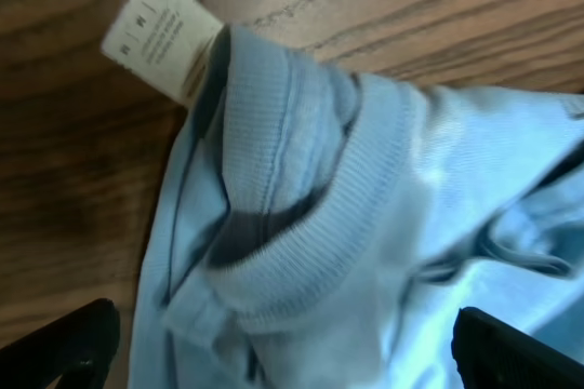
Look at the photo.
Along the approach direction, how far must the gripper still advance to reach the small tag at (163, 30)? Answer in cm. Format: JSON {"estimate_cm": 3.9}
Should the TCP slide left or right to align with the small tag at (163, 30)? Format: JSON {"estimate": "left"}
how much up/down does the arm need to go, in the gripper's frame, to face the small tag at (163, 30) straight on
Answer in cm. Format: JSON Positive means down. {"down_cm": -7.0}
